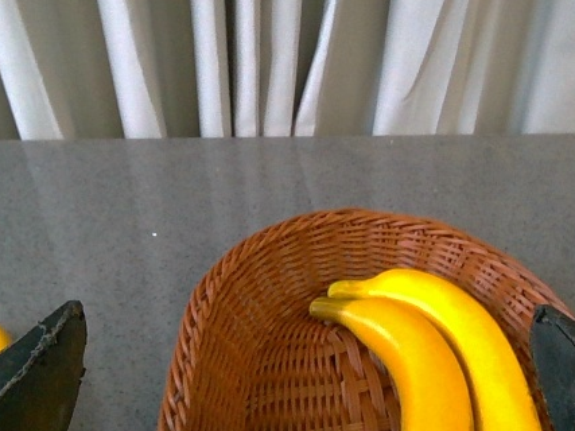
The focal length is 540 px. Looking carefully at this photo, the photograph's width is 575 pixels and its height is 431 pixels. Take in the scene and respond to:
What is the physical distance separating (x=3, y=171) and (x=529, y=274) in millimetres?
557

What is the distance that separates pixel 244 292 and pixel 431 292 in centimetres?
12.8

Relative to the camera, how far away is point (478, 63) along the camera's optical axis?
0.629 meters

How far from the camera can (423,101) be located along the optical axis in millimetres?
646

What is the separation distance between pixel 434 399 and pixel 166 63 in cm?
50.5

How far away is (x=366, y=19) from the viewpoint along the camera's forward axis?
606 millimetres

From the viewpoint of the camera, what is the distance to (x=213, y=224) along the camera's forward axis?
52.6 cm

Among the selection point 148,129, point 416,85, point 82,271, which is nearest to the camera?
point 82,271

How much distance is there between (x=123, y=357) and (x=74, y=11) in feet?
1.428

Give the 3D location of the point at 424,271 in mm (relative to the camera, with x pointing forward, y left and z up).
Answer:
(411, -103, -42)

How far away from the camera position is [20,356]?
79 mm

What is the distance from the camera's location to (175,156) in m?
0.639

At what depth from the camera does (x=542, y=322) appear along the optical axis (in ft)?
0.328

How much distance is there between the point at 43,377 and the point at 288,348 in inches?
12.12

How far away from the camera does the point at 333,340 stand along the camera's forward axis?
1.261ft

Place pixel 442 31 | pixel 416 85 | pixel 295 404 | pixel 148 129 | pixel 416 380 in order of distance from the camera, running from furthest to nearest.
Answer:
1. pixel 148 129
2. pixel 416 85
3. pixel 442 31
4. pixel 295 404
5. pixel 416 380

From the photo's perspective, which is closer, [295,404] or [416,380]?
[416,380]

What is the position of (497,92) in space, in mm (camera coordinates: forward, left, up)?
(666, -259, 152)

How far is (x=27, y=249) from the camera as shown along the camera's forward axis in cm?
49.0

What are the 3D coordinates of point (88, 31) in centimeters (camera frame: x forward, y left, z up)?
(63.1, 24.2, 22.3)

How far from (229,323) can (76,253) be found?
0.674ft

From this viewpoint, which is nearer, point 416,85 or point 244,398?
point 244,398

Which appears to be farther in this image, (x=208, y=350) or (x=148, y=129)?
(x=148, y=129)
